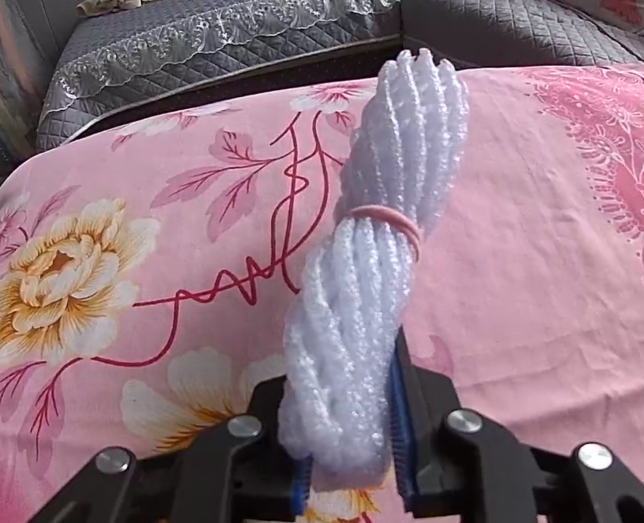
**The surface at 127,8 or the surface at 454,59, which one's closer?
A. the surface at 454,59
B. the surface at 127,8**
A.

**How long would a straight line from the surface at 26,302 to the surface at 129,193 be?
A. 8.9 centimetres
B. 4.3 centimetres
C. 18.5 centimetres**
A.

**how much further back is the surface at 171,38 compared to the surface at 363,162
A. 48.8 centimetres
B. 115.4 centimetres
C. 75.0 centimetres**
C.

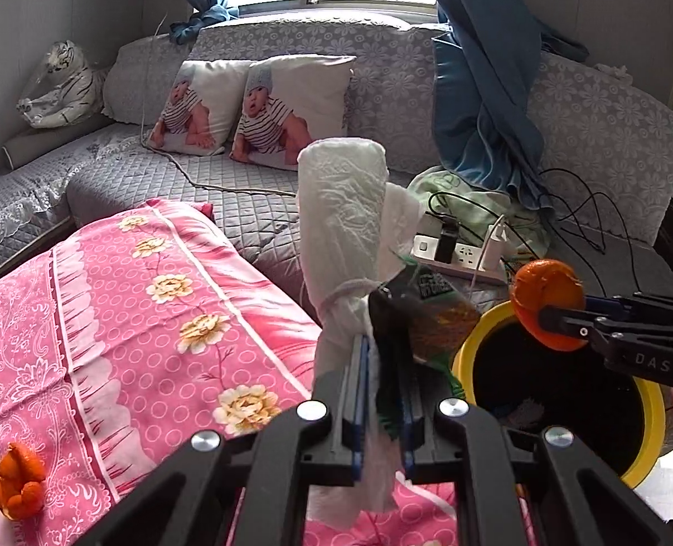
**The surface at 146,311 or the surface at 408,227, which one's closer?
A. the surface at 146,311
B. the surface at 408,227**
B.

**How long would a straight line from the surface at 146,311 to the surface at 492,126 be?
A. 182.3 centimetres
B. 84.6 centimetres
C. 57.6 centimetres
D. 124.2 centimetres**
B.

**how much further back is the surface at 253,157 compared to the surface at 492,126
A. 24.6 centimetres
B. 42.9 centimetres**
A.

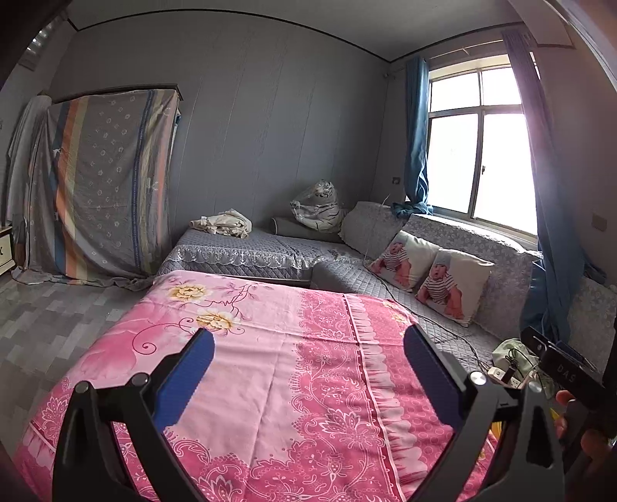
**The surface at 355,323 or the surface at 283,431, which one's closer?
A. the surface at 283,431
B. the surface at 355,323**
A.

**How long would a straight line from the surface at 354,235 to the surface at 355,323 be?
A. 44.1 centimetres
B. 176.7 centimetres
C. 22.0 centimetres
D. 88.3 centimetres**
B.

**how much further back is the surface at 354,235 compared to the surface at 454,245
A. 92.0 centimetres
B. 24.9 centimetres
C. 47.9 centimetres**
A.

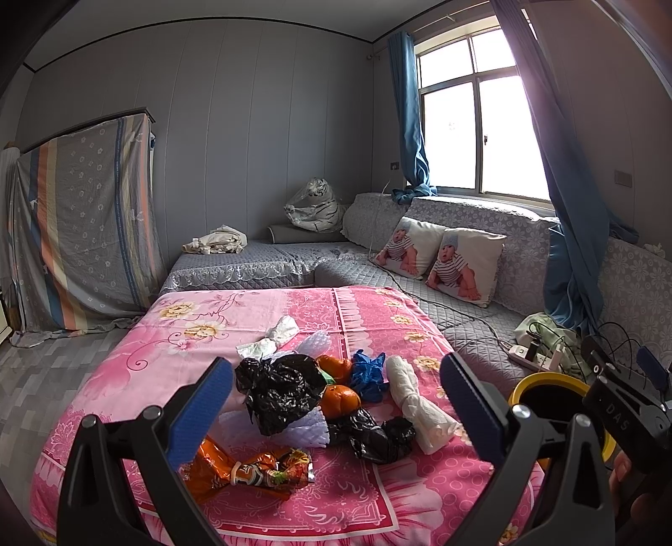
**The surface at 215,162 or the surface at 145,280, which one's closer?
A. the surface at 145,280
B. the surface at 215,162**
A.

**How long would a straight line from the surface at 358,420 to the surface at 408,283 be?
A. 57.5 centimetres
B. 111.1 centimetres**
B.

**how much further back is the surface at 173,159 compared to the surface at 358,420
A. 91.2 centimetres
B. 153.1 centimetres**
B.

